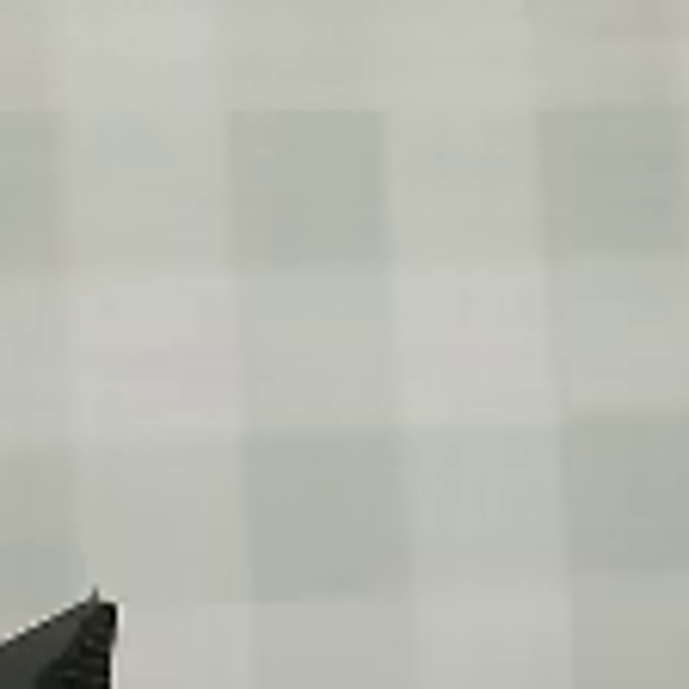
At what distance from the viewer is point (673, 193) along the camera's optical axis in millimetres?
369

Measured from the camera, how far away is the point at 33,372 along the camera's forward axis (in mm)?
341

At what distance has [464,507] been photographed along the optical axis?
350 mm

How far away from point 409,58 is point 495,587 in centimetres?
13.0

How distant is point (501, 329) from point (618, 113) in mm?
63

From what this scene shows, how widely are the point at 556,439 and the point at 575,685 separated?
0.06 meters

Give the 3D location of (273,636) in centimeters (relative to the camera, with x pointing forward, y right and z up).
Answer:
(33.9, -1.6, -6.7)

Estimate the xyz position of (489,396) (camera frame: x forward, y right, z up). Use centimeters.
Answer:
(35.5, 3.5, -1.3)

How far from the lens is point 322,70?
36.1 centimetres

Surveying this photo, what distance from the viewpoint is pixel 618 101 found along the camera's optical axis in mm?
370

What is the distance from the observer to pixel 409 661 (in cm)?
34.2

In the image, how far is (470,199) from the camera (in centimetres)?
36.2

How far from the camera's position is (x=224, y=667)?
0.34m

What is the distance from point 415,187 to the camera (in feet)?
1.18

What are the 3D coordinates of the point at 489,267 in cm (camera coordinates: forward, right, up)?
(36.0, 3.5, 1.9)

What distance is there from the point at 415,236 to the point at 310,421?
52 mm

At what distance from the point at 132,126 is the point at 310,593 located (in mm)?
117
